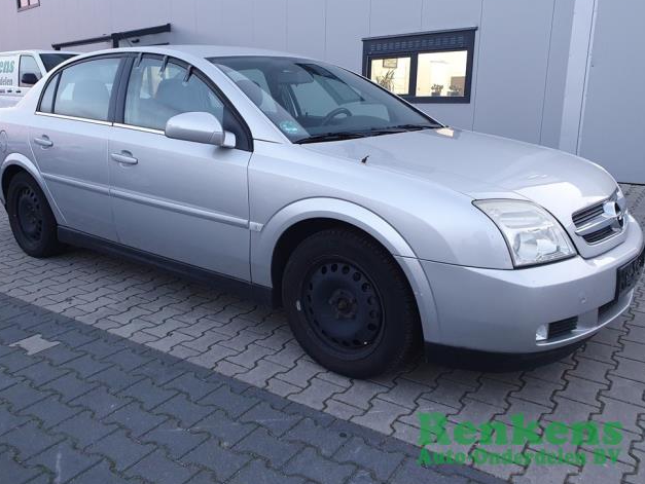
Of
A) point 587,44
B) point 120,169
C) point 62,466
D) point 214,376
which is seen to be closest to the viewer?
point 62,466

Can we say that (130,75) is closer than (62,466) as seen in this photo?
No

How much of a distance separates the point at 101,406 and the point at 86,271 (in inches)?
84.0

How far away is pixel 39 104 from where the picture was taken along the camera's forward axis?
4486 mm

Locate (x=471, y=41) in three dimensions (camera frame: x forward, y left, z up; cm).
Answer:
(811, -210, 282)

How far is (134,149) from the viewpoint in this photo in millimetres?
3524

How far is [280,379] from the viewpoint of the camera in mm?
2906

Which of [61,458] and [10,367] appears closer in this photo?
[61,458]

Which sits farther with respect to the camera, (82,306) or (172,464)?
(82,306)

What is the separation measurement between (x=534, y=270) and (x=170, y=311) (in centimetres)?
234

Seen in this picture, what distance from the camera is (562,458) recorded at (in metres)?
2.31

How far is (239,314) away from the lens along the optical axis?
3.73 m

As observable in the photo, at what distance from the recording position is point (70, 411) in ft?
8.52

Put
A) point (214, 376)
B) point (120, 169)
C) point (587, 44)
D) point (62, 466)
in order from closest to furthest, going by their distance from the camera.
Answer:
point (62, 466)
point (214, 376)
point (120, 169)
point (587, 44)

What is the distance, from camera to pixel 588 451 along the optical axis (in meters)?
2.36

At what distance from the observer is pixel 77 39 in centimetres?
1609

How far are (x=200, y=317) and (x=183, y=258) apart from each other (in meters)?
0.44

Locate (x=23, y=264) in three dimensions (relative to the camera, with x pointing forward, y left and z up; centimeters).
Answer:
(471, 244, -18)

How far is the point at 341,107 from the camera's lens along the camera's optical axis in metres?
3.51

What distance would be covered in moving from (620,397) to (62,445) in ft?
8.27

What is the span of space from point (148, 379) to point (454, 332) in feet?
4.99

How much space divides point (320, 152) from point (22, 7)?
19.8m

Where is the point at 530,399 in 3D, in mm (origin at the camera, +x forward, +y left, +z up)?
(2752, -986, -747)
